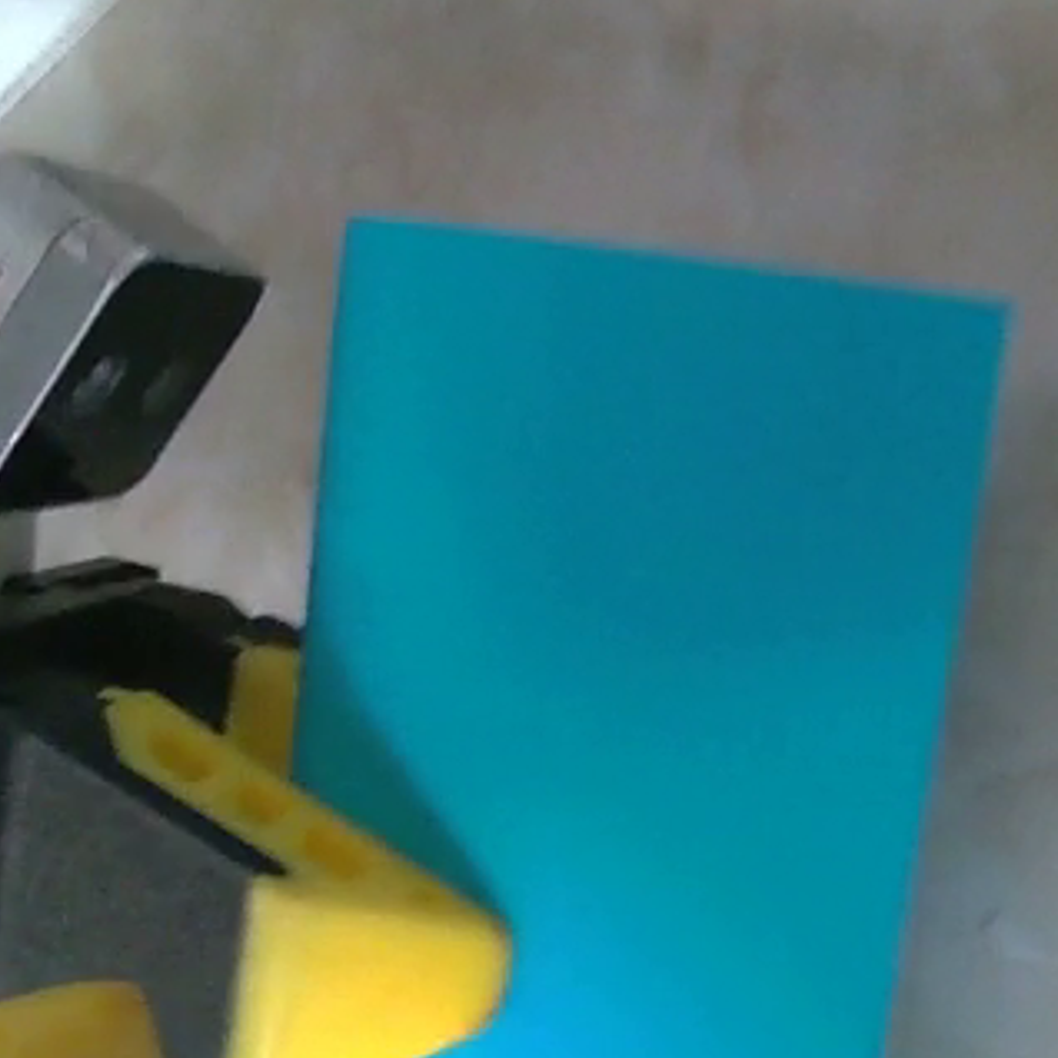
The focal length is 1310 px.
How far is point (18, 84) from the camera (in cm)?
44.6
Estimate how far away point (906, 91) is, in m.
0.23
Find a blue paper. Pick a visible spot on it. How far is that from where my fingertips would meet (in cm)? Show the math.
Where the fingertips would meet: pixel (714, 1051), depth ~ 9.3 cm
Blue paper: pixel (643, 543), depth ~ 16.3 cm
Forward = object depth - fingertip depth = 16.3 - 9.3 = 7.0 cm
Right of the fingertips ~ -0.8 cm
Down from the fingertips ~ -3.7 cm
Straight-line distance = sqrt(forward**2 + right**2 + down**2) = sqrt(7.0**2 + (-0.8)**2 + (-3.7)**2) = 8.0 cm
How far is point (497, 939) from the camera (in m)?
0.17
